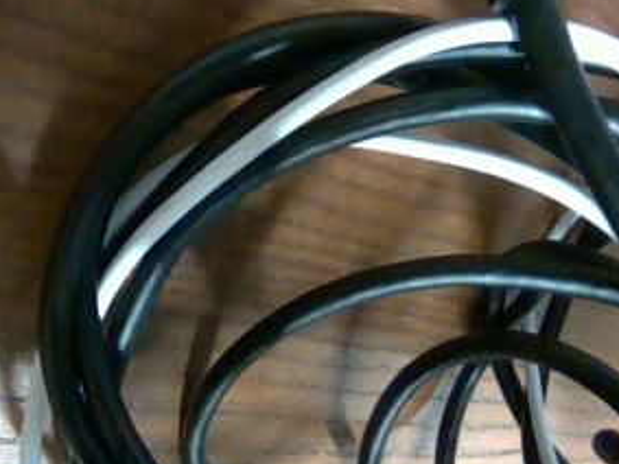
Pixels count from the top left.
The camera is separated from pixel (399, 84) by 9.7 centimetres.
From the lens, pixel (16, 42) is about 8.6 centimetres away.
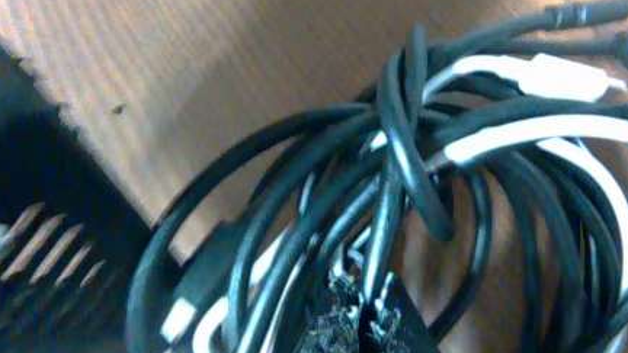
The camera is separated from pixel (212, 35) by 18.8 centimetres.
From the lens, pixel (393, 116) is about 9.5 centimetres away.
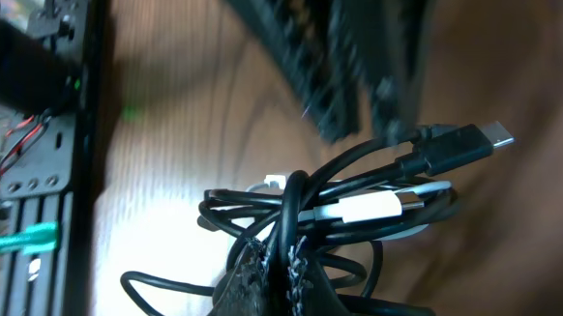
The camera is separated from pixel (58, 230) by 24.5 centimetres.
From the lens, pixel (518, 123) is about 22.7 centimetres away.
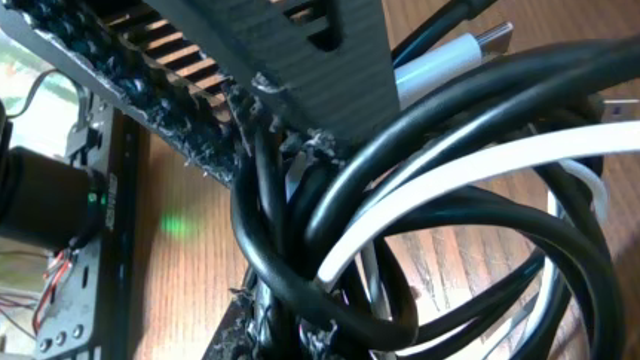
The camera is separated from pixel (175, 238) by 31.3 centimetres.
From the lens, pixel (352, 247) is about 7.7 centimetres away.
